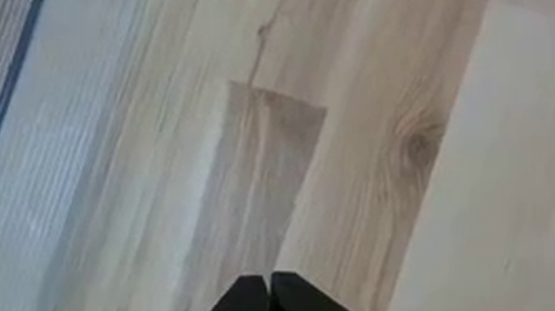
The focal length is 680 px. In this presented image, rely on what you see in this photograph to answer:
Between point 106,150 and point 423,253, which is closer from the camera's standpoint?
point 423,253

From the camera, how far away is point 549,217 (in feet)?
0.82

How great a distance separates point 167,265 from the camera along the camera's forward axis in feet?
0.86

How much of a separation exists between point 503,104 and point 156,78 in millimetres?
133

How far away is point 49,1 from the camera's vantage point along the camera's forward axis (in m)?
0.29

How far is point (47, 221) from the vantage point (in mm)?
270

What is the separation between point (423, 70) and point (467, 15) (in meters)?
0.03

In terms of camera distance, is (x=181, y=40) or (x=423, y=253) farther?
(x=181, y=40)

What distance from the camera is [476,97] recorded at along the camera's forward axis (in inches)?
10.28

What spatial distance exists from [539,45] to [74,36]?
18.3 centimetres

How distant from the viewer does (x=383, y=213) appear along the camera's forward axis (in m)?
0.26

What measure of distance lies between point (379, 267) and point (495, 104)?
2.89 inches

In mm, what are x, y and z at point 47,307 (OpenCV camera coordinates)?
(-93, 61, 263)

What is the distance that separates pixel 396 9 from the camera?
0.890 ft

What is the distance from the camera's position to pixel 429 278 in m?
0.25

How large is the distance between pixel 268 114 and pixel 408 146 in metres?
0.05

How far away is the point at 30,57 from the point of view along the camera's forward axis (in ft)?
0.94

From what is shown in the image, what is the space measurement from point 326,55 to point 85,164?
0.11 m

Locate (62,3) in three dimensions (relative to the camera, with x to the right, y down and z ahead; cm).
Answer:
(-9.3, -6.6, 28.8)

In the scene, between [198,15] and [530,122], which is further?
[198,15]

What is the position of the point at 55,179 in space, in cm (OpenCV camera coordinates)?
(-9.2, 1.0, 27.3)
